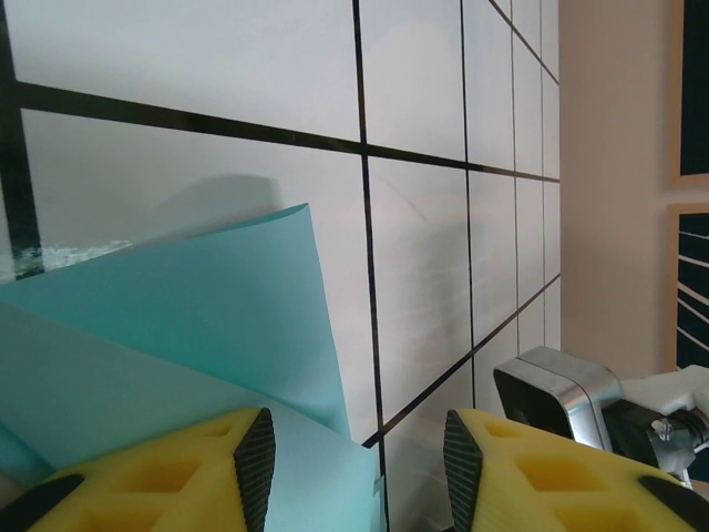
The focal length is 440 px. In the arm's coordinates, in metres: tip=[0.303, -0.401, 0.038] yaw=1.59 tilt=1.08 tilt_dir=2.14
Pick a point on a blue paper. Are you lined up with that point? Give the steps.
Blue paper: pixel (225, 304)
Where the gripper would land if lowered vertically: (263, 407)
Gap right in the image ≈ -0.012 m
Gap up in the image ≈ 0.026 m
Image right, in the arm's axes = (cos(yaw), sin(yaw)) = (cos(1.59), sin(1.59)) = (-0.019, 1.000)
Image up, in the arm's axes = (-sin(yaw), cos(yaw)) = (-1.000, -0.019)
Move = gap right × image right + gap up × image up = -0.012 × (-0.019, 1.000) + 0.026 × (-1.000, -0.019) = (-0.026, -0.012) m
New position = tip + move = (0.303, -0.401) + (-0.026, -0.012) = (0.277, -0.413) m
Distance to move = √((-0.026)² + (-0.012)²) = 0.029 m
Lined up (within 0.02 m)? 0.029 ≥ 0.02, so no
